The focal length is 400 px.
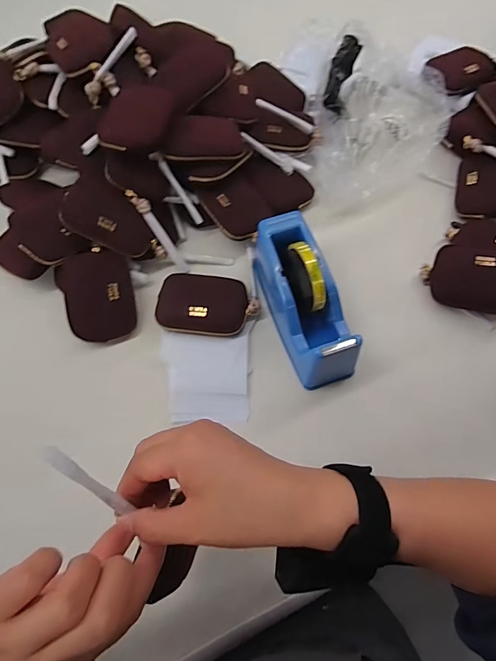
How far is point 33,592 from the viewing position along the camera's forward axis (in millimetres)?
212

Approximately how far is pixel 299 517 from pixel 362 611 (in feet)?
1.168

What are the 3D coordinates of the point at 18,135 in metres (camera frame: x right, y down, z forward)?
(-0.359, -0.306, 0.632)

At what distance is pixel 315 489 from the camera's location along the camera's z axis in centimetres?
24.3

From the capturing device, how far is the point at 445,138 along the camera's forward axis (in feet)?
2.041

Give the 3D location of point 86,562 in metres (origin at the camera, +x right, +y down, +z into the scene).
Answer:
(-0.089, 0.128, 0.225)

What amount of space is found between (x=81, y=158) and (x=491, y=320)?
0.594 metres

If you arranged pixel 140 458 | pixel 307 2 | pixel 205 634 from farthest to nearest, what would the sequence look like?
pixel 307 2
pixel 205 634
pixel 140 458

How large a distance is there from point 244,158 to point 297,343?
291 millimetres

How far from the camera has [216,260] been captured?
574 mm

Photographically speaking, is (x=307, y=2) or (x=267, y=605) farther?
(x=307, y=2)

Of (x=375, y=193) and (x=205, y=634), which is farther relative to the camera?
(x=375, y=193)

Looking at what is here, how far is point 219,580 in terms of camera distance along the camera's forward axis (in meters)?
0.441

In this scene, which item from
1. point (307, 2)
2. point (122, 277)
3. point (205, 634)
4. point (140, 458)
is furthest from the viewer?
point (307, 2)

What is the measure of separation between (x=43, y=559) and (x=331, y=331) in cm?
35.2

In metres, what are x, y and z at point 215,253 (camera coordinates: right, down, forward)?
(-0.047, -0.113, 0.582)

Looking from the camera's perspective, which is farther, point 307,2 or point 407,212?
point 307,2

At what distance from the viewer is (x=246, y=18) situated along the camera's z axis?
1.092m

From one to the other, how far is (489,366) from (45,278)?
0.603 metres

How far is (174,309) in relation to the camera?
0.526m

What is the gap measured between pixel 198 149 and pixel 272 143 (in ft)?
0.406

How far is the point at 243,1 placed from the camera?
107.1 centimetres

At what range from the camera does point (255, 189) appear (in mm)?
591
